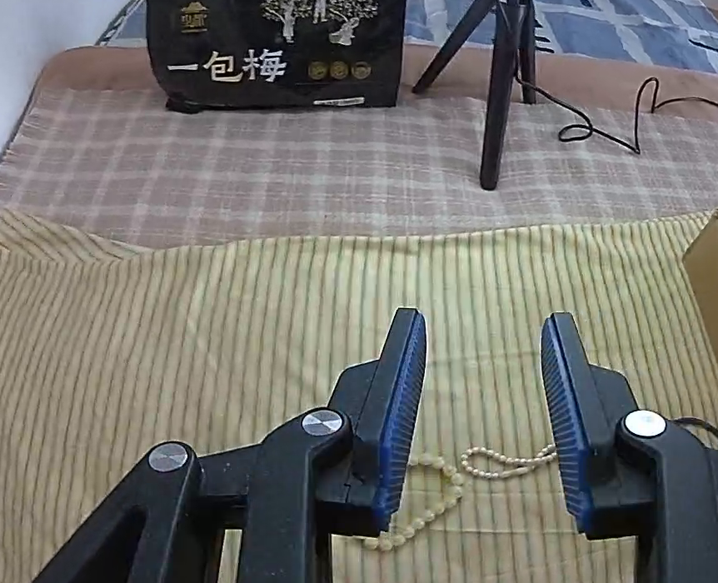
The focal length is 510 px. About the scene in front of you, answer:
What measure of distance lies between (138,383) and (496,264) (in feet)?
0.866

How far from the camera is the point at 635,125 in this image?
440 millimetres

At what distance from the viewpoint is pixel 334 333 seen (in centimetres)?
33.6

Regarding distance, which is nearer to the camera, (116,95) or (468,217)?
(468,217)

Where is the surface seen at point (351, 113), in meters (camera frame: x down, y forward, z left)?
(-0.161, 0.453, 0.010)

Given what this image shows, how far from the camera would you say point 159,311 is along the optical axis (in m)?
0.340

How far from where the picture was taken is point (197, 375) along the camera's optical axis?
0.319 meters

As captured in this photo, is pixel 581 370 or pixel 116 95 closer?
pixel 581 370

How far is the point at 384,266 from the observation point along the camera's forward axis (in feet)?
1.192

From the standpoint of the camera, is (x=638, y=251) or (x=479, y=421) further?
(x=638, y=251)

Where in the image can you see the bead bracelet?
[429, 504]

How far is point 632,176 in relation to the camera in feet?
1.364

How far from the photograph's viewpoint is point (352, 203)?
0.393 metres

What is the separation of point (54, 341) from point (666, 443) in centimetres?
36.8

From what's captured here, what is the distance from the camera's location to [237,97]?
17.21 inches

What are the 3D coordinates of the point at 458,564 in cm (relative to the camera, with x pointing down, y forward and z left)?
(15.7, 26.0, -4.6)

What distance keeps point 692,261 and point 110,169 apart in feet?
1.625

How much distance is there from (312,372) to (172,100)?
1.004 ft
